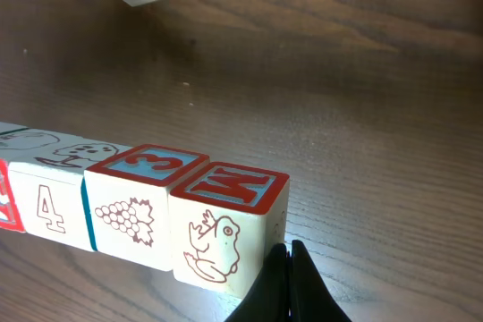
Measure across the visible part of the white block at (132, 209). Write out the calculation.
Real size: about 4.2 cm
Edge pixels: (118, 257), (153, 145)
Size in pixels = sqrt((153 - 118)^2 + (257 - 145)^2) = 117 px
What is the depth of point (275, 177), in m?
0.101
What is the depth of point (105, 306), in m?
0.264
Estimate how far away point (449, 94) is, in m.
0.202
